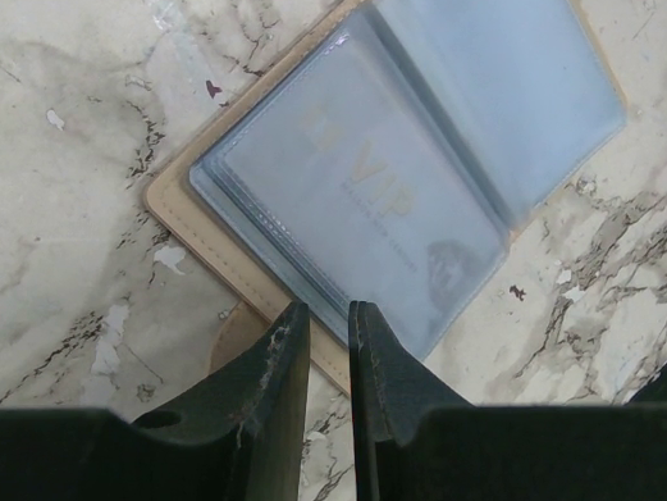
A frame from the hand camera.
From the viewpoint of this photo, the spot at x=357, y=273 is 0.167 m away.
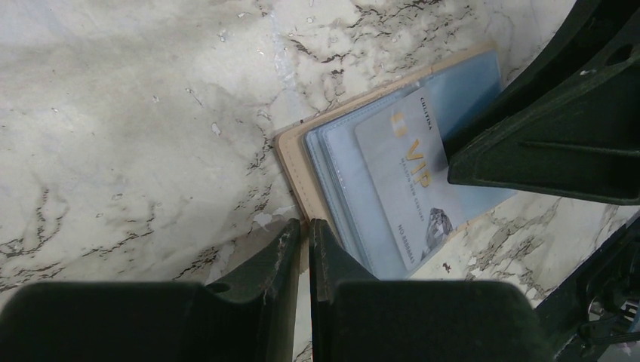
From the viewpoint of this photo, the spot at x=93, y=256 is 0.116 m away.
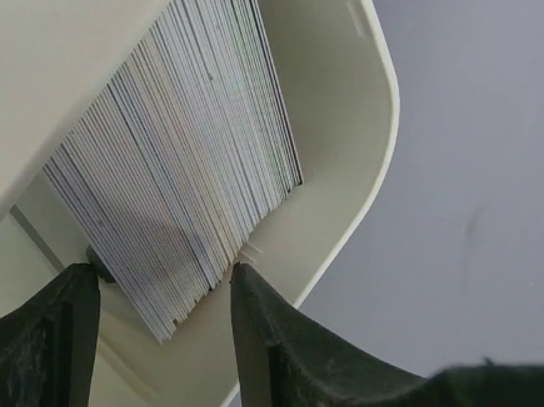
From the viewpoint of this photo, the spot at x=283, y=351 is 0.085 m away.
